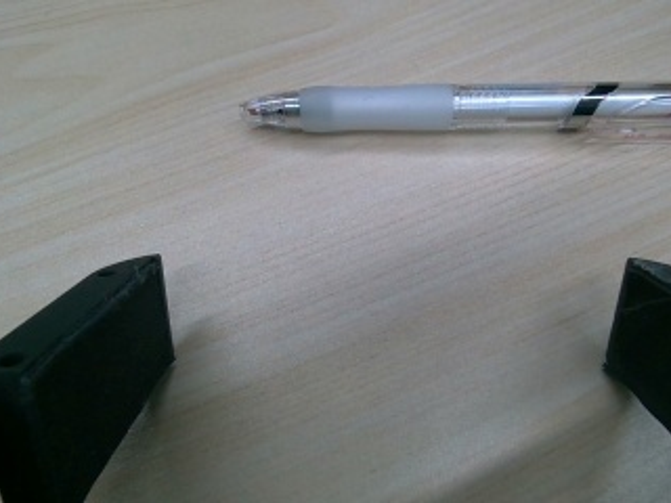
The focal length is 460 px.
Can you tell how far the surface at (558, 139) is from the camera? The camera is 12.2 cm from the surface at (558, 139).
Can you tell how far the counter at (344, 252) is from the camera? The camera is 11.0 cm from the counter at (344, 252).
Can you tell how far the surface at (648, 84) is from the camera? The camera is 11.5 cm from the surface at (648, 84).
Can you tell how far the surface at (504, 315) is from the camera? The camera is 10.1 cm from the surface at (504, 315).
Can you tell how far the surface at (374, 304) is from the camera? The camera is 10.3 cm from the surface at (374, 304).
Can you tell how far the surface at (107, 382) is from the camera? The camera is 7.0 cm from the surface at (107, 382).
